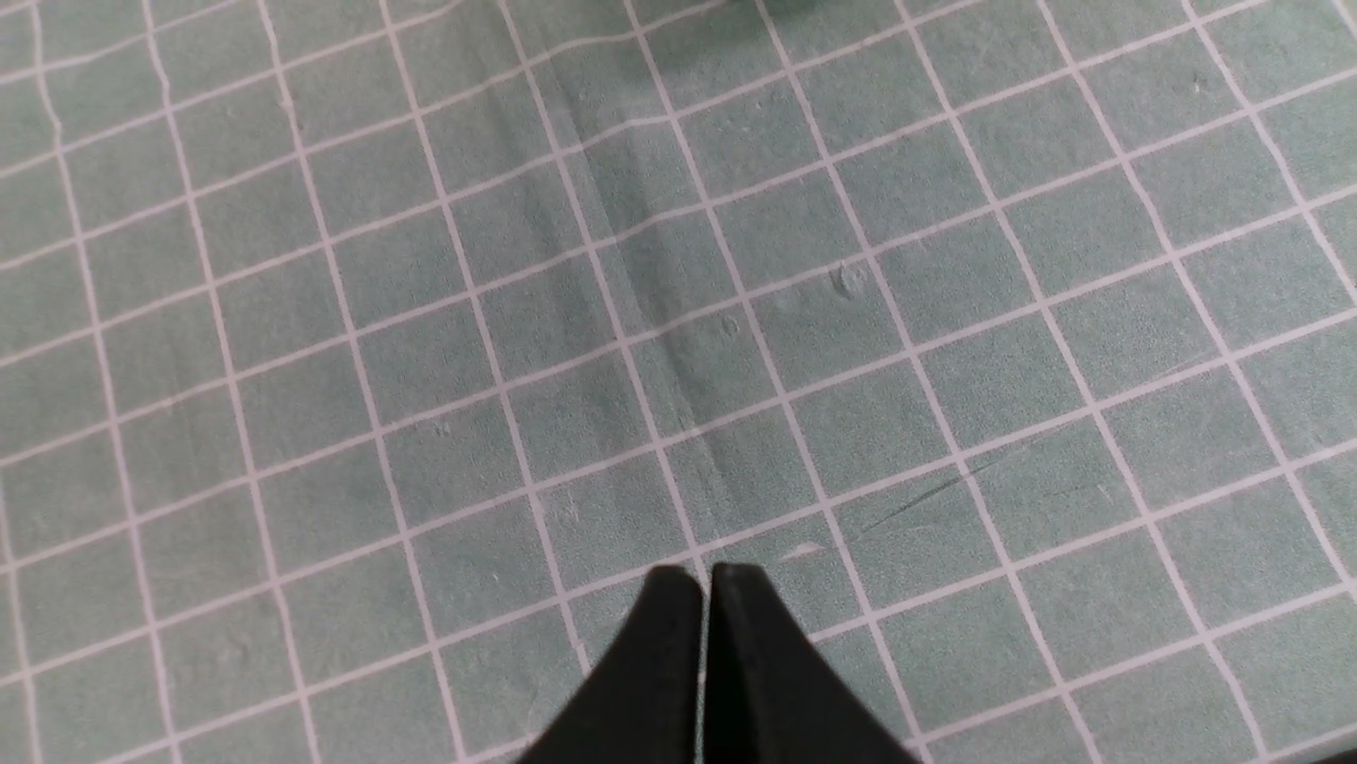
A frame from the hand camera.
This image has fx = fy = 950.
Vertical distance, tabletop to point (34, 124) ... 0.000 meters
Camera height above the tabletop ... 0.326 meters
